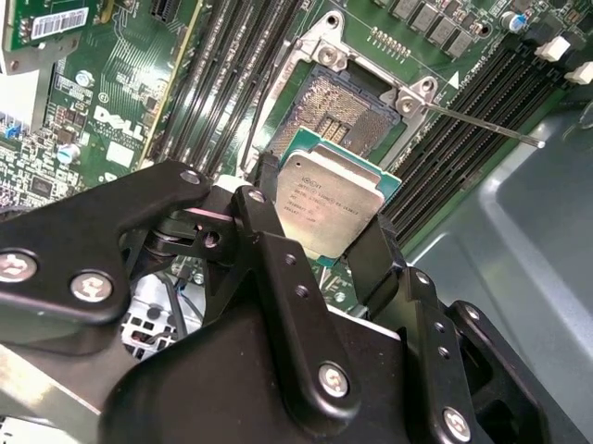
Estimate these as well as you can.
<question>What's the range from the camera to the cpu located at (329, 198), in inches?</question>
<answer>5.7 in</answer>
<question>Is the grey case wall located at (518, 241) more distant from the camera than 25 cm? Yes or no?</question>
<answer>no</answer>
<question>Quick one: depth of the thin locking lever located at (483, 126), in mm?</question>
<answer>141 mm</answer>
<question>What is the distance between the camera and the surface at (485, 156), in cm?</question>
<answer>19.7 cm</answer>
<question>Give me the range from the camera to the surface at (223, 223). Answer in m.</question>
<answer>0.108 m</answer>
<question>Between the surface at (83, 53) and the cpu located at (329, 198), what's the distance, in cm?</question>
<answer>13.8 cm</answer>
